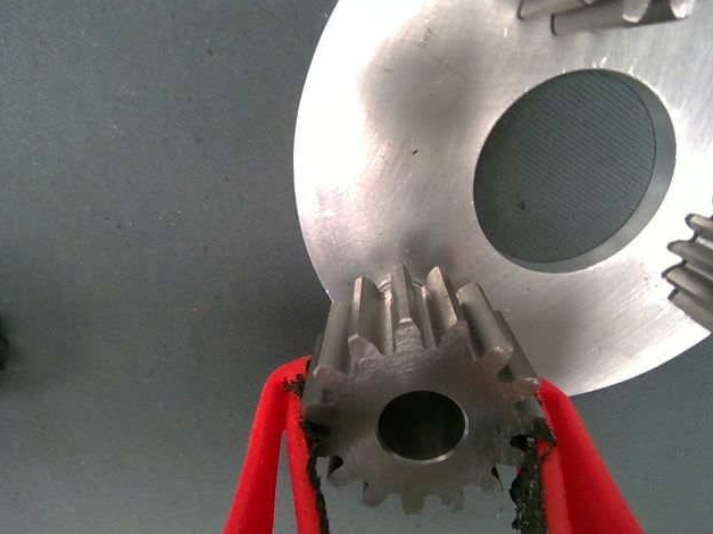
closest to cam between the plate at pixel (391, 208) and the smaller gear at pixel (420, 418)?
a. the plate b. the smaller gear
b.
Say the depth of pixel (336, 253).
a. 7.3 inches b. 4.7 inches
b.
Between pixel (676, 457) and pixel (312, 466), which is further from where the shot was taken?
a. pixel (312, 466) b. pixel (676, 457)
b.
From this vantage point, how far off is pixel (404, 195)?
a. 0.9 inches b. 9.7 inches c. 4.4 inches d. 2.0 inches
c.
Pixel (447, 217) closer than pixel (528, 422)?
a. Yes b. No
b.
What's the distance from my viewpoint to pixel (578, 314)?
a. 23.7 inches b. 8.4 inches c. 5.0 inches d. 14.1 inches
c.
